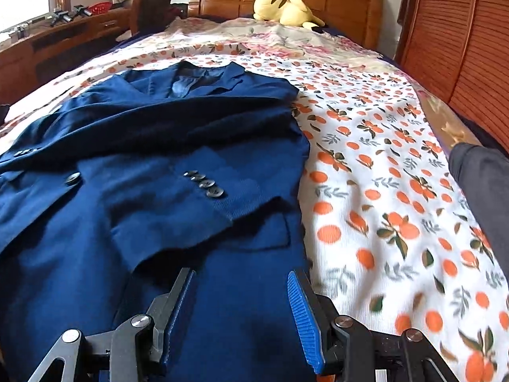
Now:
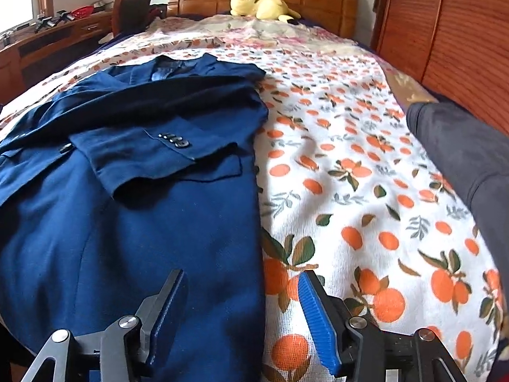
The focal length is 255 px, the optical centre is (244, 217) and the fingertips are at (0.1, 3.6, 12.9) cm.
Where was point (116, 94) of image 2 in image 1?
[131, 113]
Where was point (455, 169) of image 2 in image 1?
[500, 233]
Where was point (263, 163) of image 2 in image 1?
[309, 221]
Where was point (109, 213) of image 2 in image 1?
[130, 296]
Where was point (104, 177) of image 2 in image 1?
[120, 241]
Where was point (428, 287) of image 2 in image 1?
[462, 373]
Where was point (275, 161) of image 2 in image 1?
[323, 219]
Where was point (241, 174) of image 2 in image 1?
[289, 243]
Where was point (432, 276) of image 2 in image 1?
[468, 360]
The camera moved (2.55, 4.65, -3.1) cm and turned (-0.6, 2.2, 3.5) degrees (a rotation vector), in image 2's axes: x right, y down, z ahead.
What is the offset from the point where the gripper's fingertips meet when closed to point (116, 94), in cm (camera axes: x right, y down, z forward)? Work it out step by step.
Same point in image 1: (131, 113)
Lens distortion: too large to triangulate
Depth ≈ 24.1 cm
Right of the camera ≈ -14.8 cm
Down from the camera ≈ -14.2 cm
From the fingertips = (right, down, depth) - fingertips = (-14.8, -14.2, 24.1) - (0.1, 3.6, 12.9) = (-14.9, -17.8, 11.2) cm
If I closed now, would that point be between the fingertips? no
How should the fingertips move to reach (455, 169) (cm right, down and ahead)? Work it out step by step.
Same point in image 1: (500, 233)
Lens distortion: too large to triangulate
Depth ≈ 21.0 cm
Right of the camera ≈ 24.0 cm
Down from the camera ≈ -5.4 cm
From the fingertips = (right, down, depth) - fingertips = (24.0, -5.4, 21.0) - (0.1, 3.6, 12.9) = (23.9, -9.0, 8.1) cm
If I closed now, would that point be between the fingertips? no
